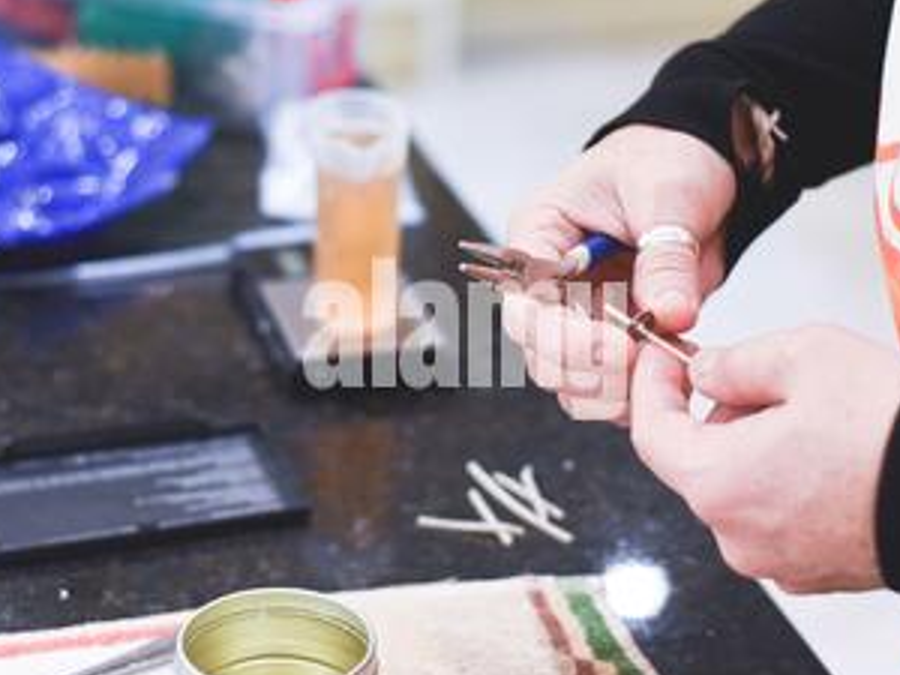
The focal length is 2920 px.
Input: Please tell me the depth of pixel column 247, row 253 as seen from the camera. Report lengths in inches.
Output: 58.9
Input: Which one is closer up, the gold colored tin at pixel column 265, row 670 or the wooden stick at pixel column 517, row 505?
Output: gold colored tin
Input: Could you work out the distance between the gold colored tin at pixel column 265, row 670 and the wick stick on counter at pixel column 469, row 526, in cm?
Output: 22.5
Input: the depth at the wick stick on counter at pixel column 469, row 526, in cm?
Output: 124.1
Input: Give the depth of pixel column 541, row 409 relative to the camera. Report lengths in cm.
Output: 134.9
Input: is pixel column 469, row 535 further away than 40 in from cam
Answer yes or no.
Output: yes
